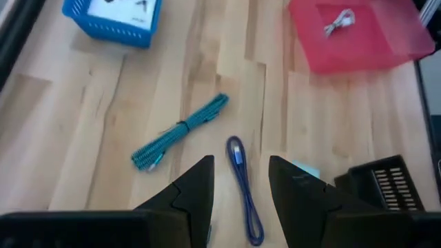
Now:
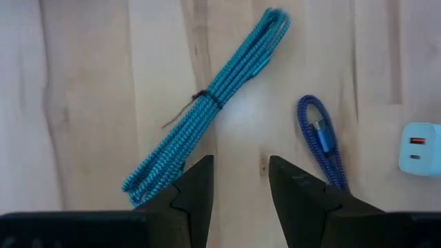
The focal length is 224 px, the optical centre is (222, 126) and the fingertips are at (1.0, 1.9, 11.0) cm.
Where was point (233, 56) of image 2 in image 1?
[200, 108]
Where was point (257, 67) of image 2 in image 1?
[210, 116]
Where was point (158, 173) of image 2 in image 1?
[151, 152]
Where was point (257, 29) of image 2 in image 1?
[212, 100]
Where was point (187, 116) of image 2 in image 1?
[171, 130]
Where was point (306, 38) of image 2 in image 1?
[237, 109]
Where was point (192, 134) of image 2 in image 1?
[172, 138]
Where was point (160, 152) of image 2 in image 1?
[155, 142]
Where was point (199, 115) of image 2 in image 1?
[178, 131]
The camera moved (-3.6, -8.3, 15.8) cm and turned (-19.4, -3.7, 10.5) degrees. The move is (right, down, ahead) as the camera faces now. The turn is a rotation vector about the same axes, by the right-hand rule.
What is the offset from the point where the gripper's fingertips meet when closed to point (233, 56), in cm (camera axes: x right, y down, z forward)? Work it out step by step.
Same point in image 1: (200, 108)
Lens distortion: small
Without the rotation = (200, 108) rotated by (19.4, 3.7, -10.5) degrees = (203, 31)
Parallax in x = 203 - 233 = -30 px
Pixels from centre = 203 - 222 = -19 px
Depth = (focal length × move right - pixels from centre × move ahead) / parallax = (224 × (-3.6) - (-19) × 15.8) / (-30) = (-806.4 - (-300.2)) / (-30) = -506.2 / (-30) = 16.9 cm
Right of the camera = (x - centre x) × depth / focal length = (233 - 222) × 16.9 / 224 = 0.8 cm
Down from the camera = (y - centre y) × depth / focal length = (56 - 126) × 16.9 / 224 = -5.3 cm
From the fingertips = (right, down, depth) - fingertips = (0.8, -5.3, 16.9) - (1.0, 1.9, 11.0) = (-0.2, -7.2, 5.9) cm
Is that point where the fingertips would close? no
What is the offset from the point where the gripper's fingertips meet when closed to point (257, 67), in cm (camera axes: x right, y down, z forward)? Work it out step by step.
Same point in image 1: (210, 116)
Lens distortion: small
Without the rotation = (210, 116) rotated by (19.4, 3.7, -10.5) degrees = (215, 37)
Parallax in x = 215 - 257 = -42 px
Pixels from centre = 215 - 222 = -7 px
Depth = (focal length × move right - pixels from centre × move ahead) / parallax = (224 × (-3.6) - (-7) × 15.8) / (-42) = (-806.4 - (-110.6)) / (-42) = -695.8 / (-42) = 16.6 cm
Right of the camera = (x - centre x) × depth / focal length = (257 - 222) × 16.6 / 224 = 2.6 cm
Down from the camera = (y - centre y) × depth / focal length = (67 - 126) × 16.6 / 224 = -4.4 cm
From the fingertips = (right, down, depth) - fingertips = (2.6, -4.4, 16.6) - (1.0, 1.9, 11.0) = (1.6, -6.3, 5.6) cm
Is that point where the fingertips would close? no
